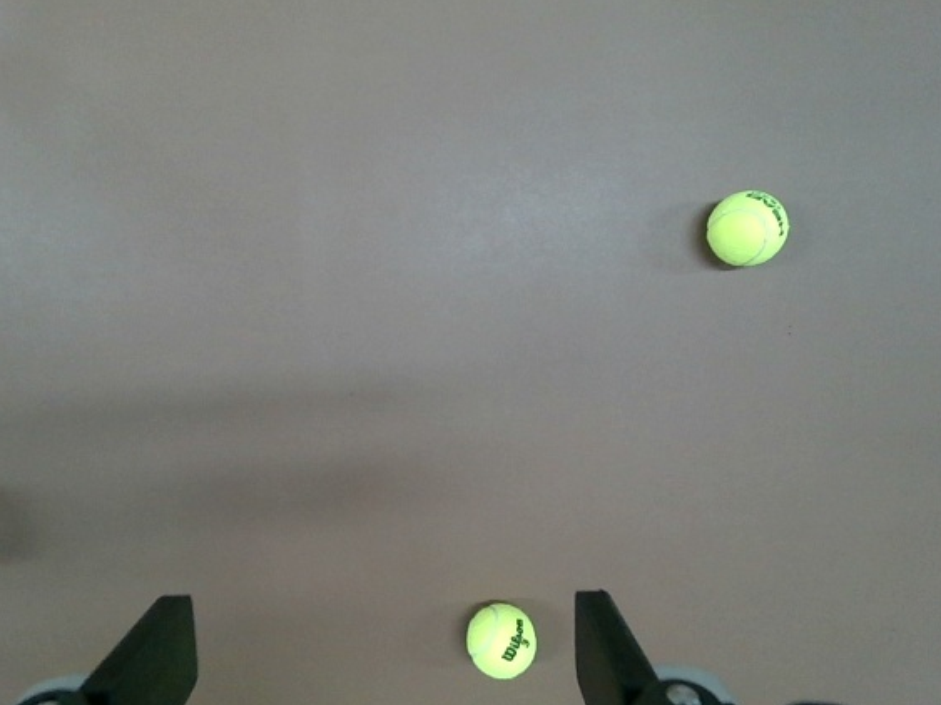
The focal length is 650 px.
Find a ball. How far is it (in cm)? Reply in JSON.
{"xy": [500, 639], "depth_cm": 60.9}
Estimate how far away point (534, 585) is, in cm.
66.3
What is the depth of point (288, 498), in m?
0.66
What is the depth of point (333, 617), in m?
0.67
